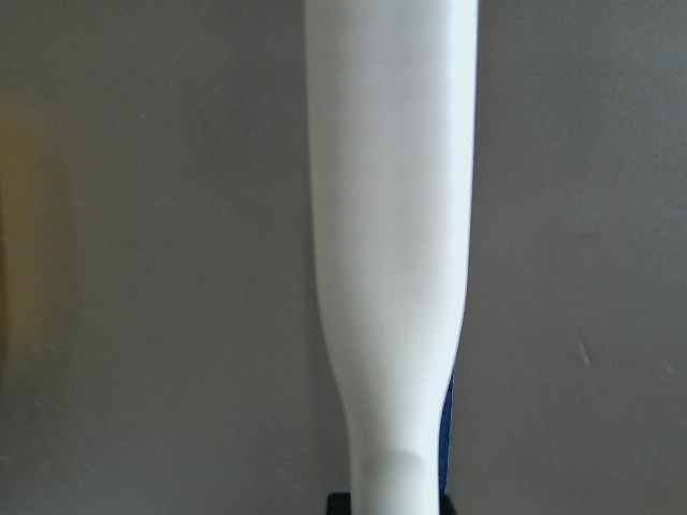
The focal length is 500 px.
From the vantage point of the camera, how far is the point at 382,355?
0.11m

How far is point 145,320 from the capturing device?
31.2cm

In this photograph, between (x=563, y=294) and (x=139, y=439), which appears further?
(x=139, y=439)

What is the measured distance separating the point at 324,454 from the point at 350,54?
27.0 cm

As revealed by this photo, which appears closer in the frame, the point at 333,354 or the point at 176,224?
the point at 333,354

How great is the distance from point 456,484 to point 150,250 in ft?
0.78

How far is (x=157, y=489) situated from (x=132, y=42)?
0.28 m

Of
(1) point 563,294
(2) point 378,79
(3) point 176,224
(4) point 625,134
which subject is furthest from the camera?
(3) point 176,224

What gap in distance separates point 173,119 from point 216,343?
0.14 metres

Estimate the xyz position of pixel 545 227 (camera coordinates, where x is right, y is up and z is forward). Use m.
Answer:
(0.109, 0.015, 0.270)

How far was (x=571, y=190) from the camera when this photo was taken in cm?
26.4

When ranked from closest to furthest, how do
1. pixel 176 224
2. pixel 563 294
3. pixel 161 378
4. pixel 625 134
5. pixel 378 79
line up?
pixel 378 79
pixel 625 134
pixel 563 294
pixel 176 224
pixel 161 378

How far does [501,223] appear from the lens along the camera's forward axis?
0.27 meters

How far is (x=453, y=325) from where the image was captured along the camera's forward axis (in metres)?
0.11

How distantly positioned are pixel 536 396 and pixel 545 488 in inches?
2.42

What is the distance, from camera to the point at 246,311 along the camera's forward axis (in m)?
0.30

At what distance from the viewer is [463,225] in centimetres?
11.4

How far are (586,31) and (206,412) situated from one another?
0.31m

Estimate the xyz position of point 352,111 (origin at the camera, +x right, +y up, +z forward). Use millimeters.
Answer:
(2, 31, 107)

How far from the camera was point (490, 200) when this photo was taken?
0.886ft

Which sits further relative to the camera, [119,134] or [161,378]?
[161,378]

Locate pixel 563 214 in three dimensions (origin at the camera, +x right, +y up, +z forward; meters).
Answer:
(0.117, 0.023, 0.267)

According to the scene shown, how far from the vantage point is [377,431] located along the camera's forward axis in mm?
111
